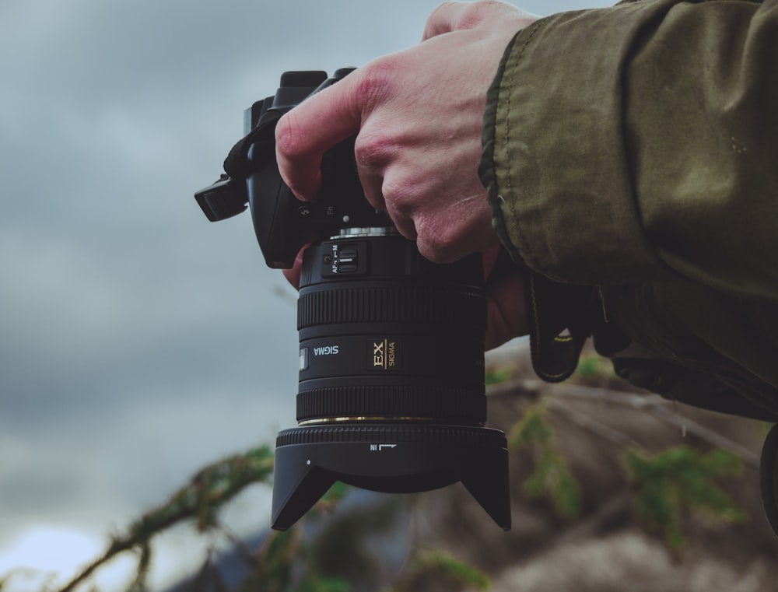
### For my depth test, please say which of the spot at pixel (632, 354) and the black dslr camera is the farther object.
[A] the black dslr camera
[B] the spot at pixel (632, 354)
B

### Along the viewing direction, how far away is the spot at pixel (776, 397)?
[A] 1.314 metres
[B] 2.826 metres
[C] 6.080 metres
[D] 0.611 metres
D

### Estimate how far from the lens the spot at pixel (556, 103) is.
[A] 0.487 metres
[B] 0.775 metres
[C] 0.306 metres
A

### what is distance of the spot at pixel (758, 235) to the camera
[A] 0.464 metres
[B] 0.998 metres
A

### If you measured straight from the spot at pixel (556, 103) to the black dslr camera near (366, 333) with a ruler, what would you get?
[A] 0.154 metres
[B] 0.088 metres
A

